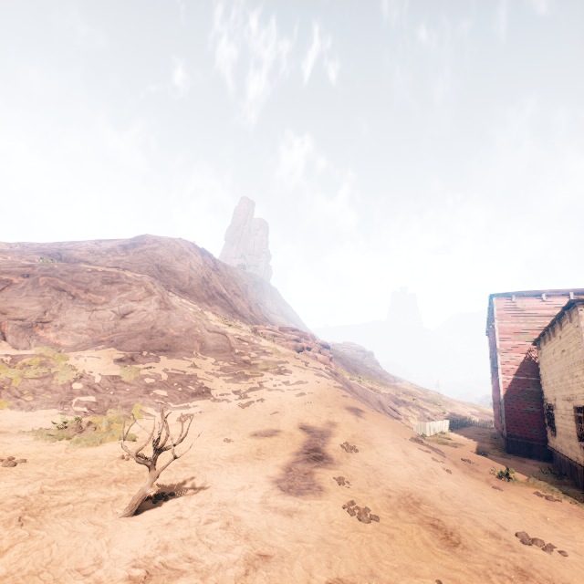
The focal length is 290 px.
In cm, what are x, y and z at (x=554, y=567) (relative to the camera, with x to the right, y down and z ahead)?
(506, 530, 563)

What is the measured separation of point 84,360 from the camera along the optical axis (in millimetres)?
16391

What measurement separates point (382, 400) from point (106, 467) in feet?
96.0

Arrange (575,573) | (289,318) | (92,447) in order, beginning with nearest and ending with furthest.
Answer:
(575,573)
(92,447)
(289,318)

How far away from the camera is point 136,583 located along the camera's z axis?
3842 millimetres

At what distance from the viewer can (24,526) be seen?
15.8 feet

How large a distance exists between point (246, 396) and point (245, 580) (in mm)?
11630

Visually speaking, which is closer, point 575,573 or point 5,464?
point 575,573

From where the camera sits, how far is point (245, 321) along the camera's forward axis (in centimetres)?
3972

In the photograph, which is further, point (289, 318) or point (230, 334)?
point (289, 318)

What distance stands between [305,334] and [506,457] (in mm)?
28183

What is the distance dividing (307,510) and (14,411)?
12.3m

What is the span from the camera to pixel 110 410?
12602 millimetres

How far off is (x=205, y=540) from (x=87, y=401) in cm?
1098

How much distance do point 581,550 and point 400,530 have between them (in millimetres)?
4465

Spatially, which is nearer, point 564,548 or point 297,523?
point 297,523

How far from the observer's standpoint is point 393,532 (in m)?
6.14

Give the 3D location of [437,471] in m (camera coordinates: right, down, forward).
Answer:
(5.19, 6.39, 10.41)

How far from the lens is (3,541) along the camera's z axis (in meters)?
4.37

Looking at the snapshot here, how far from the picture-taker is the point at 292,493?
7379 mm

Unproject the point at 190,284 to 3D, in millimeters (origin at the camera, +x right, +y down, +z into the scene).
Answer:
(-13143, -1002, 37719)

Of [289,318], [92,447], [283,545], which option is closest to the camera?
[283,545]

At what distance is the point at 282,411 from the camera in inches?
546
